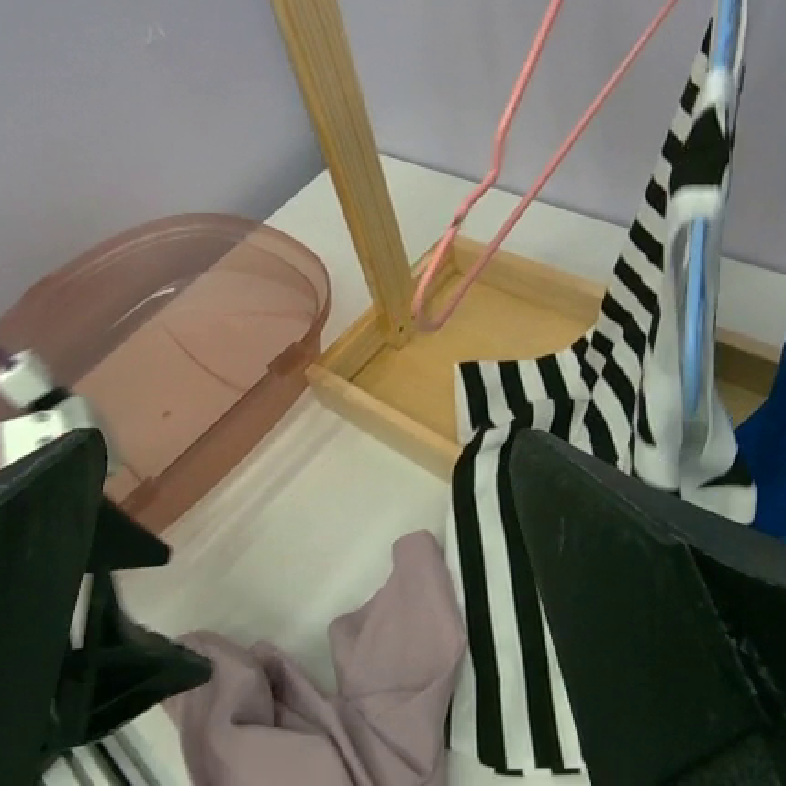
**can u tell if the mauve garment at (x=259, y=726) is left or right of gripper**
left

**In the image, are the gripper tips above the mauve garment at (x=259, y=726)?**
yep

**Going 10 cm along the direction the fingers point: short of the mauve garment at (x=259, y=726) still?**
nope

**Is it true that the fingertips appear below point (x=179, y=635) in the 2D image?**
nope

